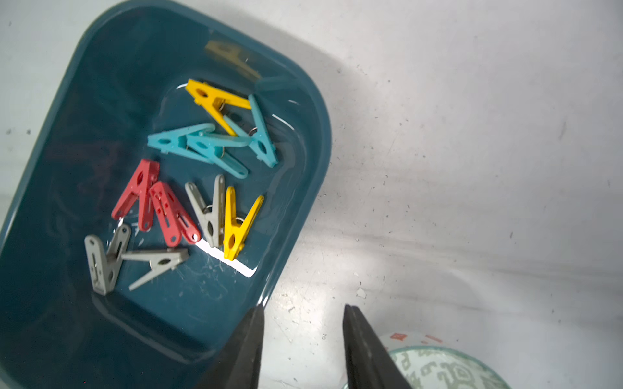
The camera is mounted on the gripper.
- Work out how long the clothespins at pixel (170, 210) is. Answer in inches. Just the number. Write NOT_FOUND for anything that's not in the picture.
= 1.8
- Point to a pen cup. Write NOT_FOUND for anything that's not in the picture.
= NOT_FOUND
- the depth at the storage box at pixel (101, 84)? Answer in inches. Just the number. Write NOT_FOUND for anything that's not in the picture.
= 5.7
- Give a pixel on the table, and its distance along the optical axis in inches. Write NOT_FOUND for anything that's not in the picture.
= (472, 169), 6.9 inches
